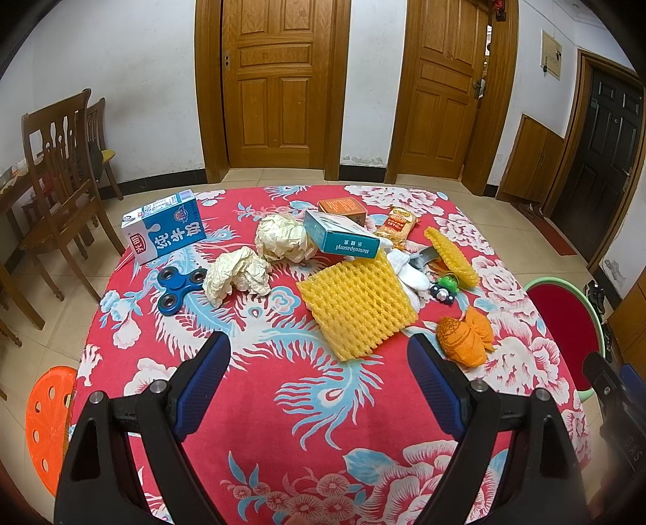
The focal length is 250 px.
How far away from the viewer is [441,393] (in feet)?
0.24

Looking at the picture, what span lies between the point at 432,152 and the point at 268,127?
1.37 metres

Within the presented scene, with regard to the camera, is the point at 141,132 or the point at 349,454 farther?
the point at 141,132

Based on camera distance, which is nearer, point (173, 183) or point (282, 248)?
point (282, 248)

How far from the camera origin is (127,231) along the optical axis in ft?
0.77

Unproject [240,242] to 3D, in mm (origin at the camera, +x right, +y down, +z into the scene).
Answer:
(-105, -33, 312)

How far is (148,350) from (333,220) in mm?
224

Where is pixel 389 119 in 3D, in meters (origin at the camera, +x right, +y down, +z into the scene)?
(0.472, -1.003, 1.424)

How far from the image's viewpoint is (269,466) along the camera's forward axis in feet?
0.44

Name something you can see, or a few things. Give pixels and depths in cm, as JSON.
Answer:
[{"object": "teal box", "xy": [339, 236], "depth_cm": 19.7}, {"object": "orange wrapper", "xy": [464, 337], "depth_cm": 18.9}, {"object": "blue milk carton", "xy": [166, 232], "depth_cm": 27.3}]

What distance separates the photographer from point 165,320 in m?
0.22

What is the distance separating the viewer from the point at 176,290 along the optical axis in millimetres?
235

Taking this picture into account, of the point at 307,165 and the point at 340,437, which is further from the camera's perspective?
the point at 307,165

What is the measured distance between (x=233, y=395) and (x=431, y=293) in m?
0.22

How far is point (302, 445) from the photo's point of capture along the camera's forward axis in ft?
0.48

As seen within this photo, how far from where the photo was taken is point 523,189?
171.9 cm

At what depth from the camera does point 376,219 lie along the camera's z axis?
14.34 inches
